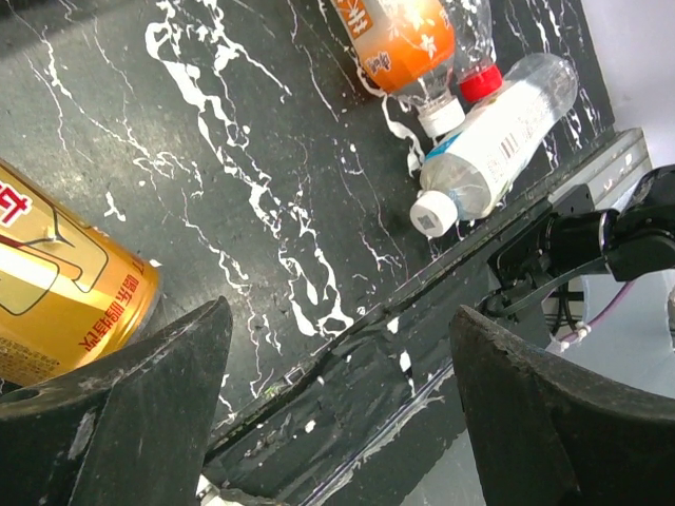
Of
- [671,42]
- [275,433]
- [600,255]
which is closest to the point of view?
[275,433]

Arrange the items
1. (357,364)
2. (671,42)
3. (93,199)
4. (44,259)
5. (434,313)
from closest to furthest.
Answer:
1. (44,259)
2. (93,199)
3. (357,364)
4. (434,313)
5. (671,42)

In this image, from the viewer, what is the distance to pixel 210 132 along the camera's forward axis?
26.6cm

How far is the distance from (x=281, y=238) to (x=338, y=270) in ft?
0.157

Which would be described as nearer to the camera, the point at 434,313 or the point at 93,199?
the point at 93,199

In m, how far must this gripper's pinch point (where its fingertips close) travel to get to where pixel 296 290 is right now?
0.145

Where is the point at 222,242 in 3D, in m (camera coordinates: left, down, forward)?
(0.067, -0.006, 0.265)

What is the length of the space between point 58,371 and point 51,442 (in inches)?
4.81

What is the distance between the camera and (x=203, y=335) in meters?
0.124

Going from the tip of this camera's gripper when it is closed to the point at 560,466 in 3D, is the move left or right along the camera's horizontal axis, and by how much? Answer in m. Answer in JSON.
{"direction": "right", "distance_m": 0.035}

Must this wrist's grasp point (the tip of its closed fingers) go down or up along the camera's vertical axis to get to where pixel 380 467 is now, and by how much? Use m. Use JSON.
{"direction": "down", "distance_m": 0.131}

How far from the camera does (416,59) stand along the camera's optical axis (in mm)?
293

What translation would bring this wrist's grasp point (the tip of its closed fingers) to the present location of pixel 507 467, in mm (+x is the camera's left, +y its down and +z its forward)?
(-35, 24, -56)

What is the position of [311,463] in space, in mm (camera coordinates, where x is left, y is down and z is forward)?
(16, 135, 291)

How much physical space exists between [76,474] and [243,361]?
0.666 feet

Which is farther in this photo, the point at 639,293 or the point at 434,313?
the point at 639,293

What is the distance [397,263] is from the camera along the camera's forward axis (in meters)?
0.344

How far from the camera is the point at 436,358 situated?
0.362 metres

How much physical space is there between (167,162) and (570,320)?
410 millimetres

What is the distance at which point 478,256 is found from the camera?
0.404 meters

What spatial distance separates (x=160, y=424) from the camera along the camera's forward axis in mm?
96

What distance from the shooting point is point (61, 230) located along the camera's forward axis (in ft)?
0.550

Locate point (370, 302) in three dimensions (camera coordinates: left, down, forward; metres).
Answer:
(-0.024, 0.035, 0.326)

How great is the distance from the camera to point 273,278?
28.3cm

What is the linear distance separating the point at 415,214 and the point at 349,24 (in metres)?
0.133

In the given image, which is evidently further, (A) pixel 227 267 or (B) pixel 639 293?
(B) pixel 639 293

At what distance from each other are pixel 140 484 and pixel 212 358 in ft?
0.151
